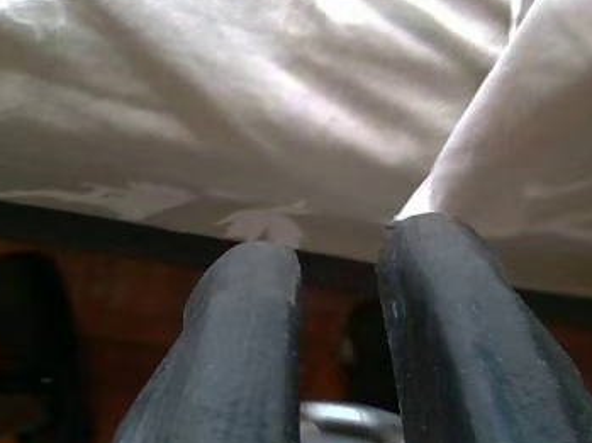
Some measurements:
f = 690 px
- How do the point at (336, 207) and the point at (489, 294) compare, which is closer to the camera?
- The point at (489, 294)
